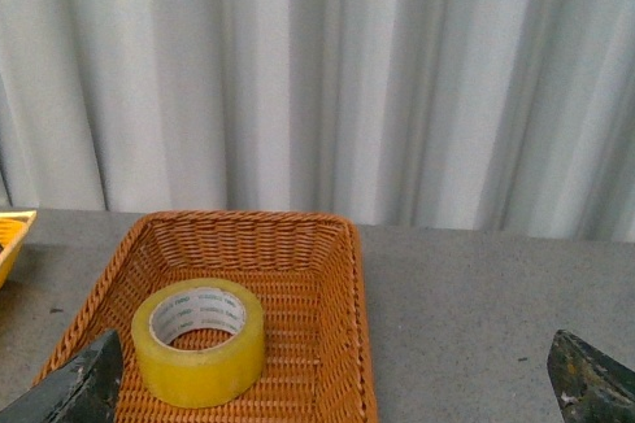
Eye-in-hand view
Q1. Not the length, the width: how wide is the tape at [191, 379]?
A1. about 10.4 centimeters

